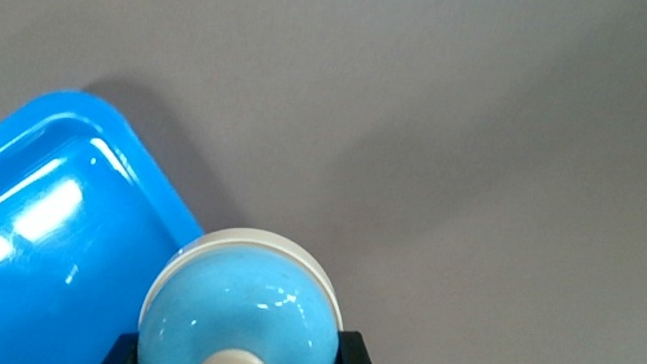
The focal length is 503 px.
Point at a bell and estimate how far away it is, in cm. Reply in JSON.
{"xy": [237, 354], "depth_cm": 12.5}
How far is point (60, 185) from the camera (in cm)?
28.2
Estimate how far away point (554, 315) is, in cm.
29.0
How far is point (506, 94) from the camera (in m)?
0.276
